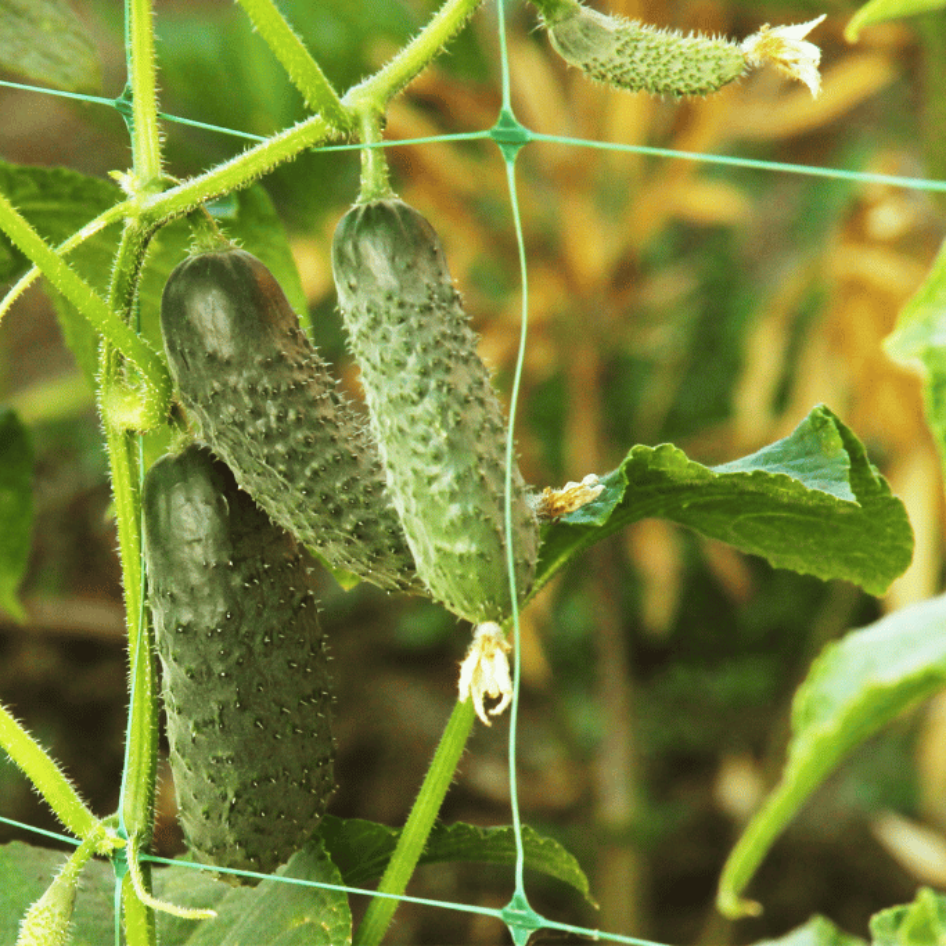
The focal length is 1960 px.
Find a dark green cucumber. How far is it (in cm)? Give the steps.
Pixel: (237, 666)
Edge pixels: (198, 446), (266, 871)
Size in pixels = √((266 − 198)² + (871 − 446)²) = 430 px
Physical size ≈ 10.8 cm
Depth = focal length × physical size ÷ size in pixels = 1960 × 10.8 ÷ 430 = 49.2 cm
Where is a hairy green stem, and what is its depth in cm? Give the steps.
Pixel: (373, 162)
Edge pixels: (370, 115), (376, 198)
Size in pixels = √((376 − 370)² + (198 − 115)²) = 83 px
Physical size ≈ 2.0 cm
Depth = focal length × physical size ÷ size in pixels = 1960 × 2.0 ÷ 83 = 47.2 cm
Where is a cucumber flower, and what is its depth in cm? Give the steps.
Pixel: (786, 51)
Edge pixels: (745, 38), (817, 63)
Size in pixels = √((817 − 745)² + (63 − 38)²) = 76 px
Physical size ≈ 1.8 cm
Depth = focal length × physical size ÷ size in pixels = 1960 × 1.8 ÷ 76 = 46.4 cm
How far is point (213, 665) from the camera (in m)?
0.49
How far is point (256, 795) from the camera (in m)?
0.49
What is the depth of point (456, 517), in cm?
44.9
